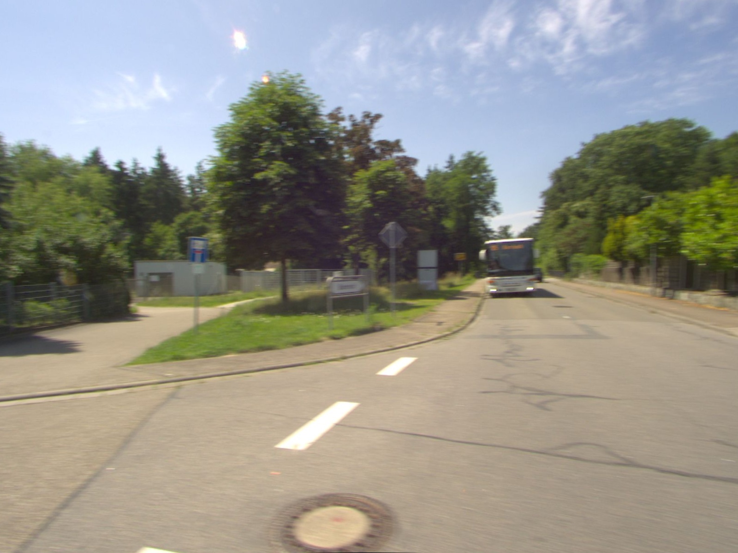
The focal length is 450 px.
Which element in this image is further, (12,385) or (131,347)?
(131,347)

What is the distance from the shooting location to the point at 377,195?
23311 mm

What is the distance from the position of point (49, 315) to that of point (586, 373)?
1673cm

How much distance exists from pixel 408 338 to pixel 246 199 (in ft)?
31.9

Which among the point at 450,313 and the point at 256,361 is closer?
the point at 256,361

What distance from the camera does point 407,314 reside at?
1425cm

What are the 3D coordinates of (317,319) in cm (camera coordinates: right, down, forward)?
(-167, 132, 1444)

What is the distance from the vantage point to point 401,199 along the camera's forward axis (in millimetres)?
24178

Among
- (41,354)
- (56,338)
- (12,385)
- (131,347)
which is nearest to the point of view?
(12,385)

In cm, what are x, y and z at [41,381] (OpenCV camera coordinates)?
(-485, 150, 662)

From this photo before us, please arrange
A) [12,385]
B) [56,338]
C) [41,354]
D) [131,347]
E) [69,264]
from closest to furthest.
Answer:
[12,385] → [41,354] → [131,347] → [56,338] → [69,264]

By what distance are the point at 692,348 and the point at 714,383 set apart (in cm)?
340

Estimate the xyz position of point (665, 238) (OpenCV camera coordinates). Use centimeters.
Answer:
(1283, -160, 1984)

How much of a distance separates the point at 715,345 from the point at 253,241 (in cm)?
1535

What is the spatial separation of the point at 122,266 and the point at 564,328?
19.6 m

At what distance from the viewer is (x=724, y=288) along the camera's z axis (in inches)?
726

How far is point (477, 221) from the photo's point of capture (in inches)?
2808

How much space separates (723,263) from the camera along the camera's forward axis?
51.9 feet

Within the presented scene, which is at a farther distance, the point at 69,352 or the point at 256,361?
the point at 69,352

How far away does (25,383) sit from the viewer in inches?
257

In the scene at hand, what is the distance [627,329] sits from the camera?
39.1 ft

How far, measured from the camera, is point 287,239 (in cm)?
1736

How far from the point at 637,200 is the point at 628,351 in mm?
50980
